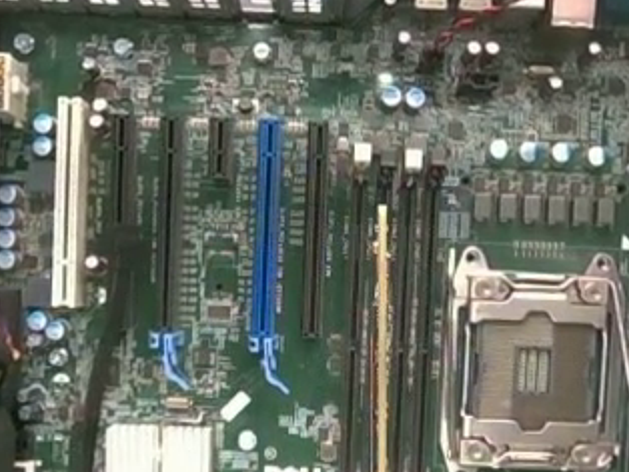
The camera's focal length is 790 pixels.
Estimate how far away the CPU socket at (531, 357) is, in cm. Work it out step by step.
Physical span ≈ 8.3 cm
Edge pixels: (528, 469), (534, 275)
Span in the image = √((534 - 528)² + (469 - 275)²) = 194 px
Depth = focal length · physical span / span in the image = 790 · 8.3 / 194 = 33.8 cm
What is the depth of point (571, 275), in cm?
33.4
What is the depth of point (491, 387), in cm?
33.6
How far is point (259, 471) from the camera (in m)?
0.340
